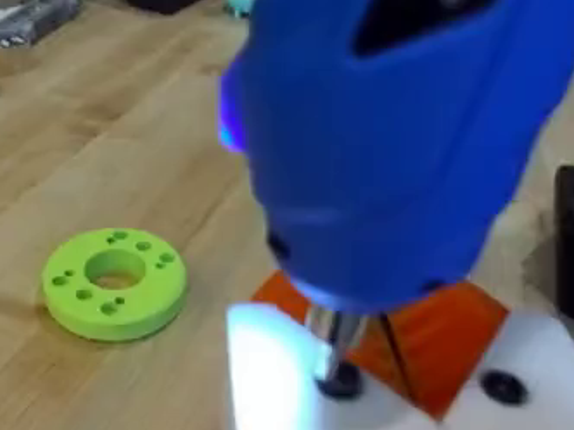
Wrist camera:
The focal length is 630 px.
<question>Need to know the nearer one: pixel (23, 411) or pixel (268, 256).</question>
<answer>Pixel (23, 411)</answer>
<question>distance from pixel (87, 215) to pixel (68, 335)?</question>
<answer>12.0 centimetres</answer>
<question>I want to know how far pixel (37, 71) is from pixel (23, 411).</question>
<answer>42.4 centimetres</answer>
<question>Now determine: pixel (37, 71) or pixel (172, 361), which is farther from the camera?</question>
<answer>Pixel (37, 71)</answer>
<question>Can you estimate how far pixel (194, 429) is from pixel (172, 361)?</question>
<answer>4.6 centimetres</answer>
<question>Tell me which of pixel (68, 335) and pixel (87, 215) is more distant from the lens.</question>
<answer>Pixel (87, 215)</answer>
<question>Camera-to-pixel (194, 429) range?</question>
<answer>32.1 centimetres</answer>
